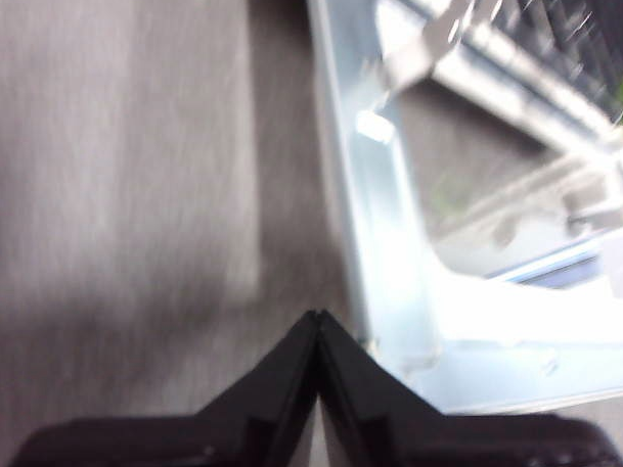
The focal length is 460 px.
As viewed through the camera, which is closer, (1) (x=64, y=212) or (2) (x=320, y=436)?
(1) (x=64, y=212)

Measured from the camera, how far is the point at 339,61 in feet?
0.466

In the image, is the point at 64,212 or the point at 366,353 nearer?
the point at 366,353

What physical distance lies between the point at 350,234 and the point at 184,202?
58 mm

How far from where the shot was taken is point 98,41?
0.148 m

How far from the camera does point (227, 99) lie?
0.174 m

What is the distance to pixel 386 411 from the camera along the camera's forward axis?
3.12 inches

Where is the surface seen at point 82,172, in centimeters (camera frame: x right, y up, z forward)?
(-6.4, 1.7, 13.2)

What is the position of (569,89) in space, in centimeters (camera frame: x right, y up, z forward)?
(15.6, 8.8, 28.1)

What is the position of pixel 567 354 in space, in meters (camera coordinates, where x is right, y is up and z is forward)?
(0.093, -0.044, 0.168)

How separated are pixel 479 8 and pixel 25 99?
18.5 centimetres

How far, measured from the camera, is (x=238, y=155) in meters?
0.168

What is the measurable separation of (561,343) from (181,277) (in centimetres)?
13.4

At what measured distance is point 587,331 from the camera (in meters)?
0.186

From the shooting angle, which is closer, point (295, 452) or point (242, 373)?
point (295, 452)

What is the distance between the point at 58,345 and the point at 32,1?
10.1cm

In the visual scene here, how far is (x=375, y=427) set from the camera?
60 mm

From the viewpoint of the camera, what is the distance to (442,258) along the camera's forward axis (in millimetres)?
228

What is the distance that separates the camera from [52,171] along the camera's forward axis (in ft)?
0.416

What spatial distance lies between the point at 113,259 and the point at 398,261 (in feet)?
0.257

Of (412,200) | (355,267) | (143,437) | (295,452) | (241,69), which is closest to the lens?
(143,437)

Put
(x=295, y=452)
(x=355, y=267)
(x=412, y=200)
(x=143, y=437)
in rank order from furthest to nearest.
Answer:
(x=412, y=200), (x=355, y=267), (x=295, y=452), (x=143, y=437)

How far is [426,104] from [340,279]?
0.449 feet
